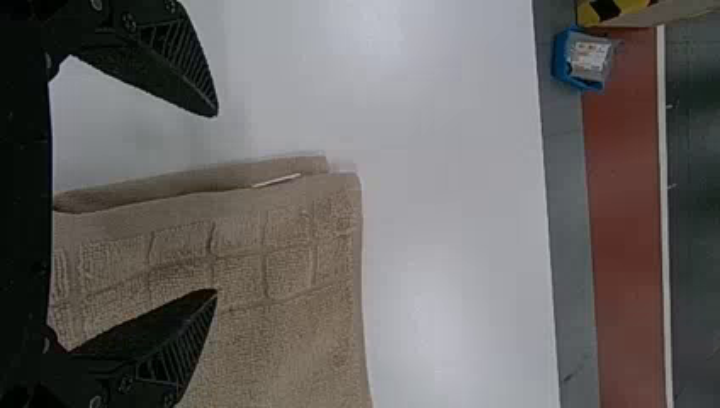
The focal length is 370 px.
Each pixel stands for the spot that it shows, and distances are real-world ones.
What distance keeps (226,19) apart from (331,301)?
179 mm

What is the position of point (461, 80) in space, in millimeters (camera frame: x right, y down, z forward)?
(79, -96, 289)

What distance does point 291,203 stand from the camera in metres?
0.220

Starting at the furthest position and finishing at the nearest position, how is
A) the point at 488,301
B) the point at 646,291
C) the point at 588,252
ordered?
the point at 646,291 > the point at 588,252 > the point at 488,301

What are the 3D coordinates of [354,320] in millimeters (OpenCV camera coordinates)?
(-4, 81, 253)

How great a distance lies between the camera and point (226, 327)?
20.6 centimetres

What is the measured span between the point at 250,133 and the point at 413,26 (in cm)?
14.2

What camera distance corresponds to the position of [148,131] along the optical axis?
18.5 centimetres

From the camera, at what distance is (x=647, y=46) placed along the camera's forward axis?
2146 millimetres

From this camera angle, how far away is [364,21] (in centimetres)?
24.2

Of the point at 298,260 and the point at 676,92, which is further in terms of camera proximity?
the point at 676,92

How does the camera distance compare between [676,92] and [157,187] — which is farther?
[676,92]

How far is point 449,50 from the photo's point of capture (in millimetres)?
280

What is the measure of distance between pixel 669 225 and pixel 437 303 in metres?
2.961

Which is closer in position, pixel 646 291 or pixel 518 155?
pixel 518 155

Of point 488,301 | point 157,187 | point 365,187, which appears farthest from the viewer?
point 488,301

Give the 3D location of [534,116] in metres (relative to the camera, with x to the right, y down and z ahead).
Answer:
(0.159, -0.079, 0.335)

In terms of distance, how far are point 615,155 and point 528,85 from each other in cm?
211.6

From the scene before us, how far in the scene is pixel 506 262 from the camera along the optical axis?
0.334 m

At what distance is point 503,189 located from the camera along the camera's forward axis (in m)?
0.323

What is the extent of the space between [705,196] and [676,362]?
125.6 centimetres

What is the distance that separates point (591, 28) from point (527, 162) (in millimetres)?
2005

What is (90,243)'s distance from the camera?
0.169 meters
